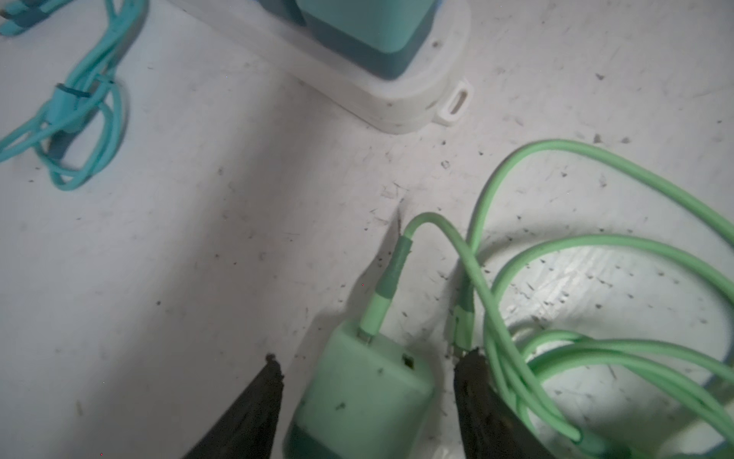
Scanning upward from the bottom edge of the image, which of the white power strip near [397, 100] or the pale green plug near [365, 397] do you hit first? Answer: The pale green plug.
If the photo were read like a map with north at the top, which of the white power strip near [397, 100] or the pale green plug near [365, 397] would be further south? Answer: The pale green plug.
